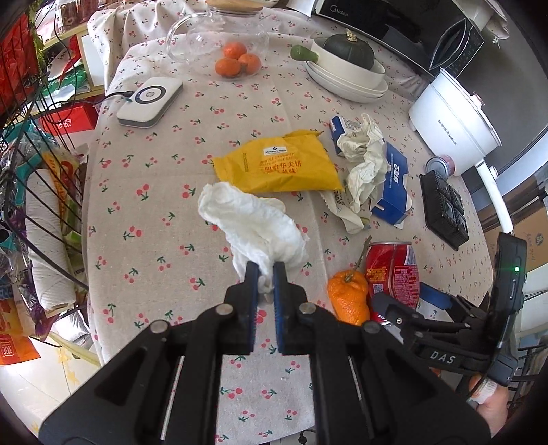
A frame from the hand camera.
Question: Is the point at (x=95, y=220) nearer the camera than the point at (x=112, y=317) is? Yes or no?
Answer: no

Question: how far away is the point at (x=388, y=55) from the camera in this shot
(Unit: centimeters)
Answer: about 34 centimetres

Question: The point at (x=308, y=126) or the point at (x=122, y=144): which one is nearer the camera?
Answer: the point at (x=122, y=144)

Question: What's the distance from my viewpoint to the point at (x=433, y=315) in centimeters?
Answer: about 19 centimetres

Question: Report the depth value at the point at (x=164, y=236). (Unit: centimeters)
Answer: about 17 centimetres

